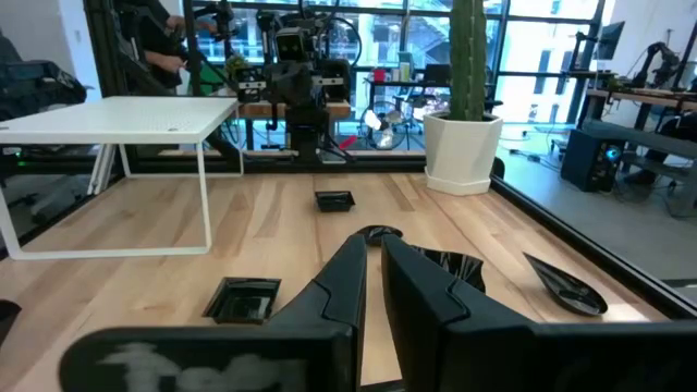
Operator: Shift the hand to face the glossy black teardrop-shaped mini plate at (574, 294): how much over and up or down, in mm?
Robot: 231 to the right; 175 down
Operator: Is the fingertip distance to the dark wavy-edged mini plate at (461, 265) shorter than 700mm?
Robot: Yes.
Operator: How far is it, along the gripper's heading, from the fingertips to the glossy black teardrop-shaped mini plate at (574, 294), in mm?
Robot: 216
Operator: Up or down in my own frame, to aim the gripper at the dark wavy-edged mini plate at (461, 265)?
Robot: down
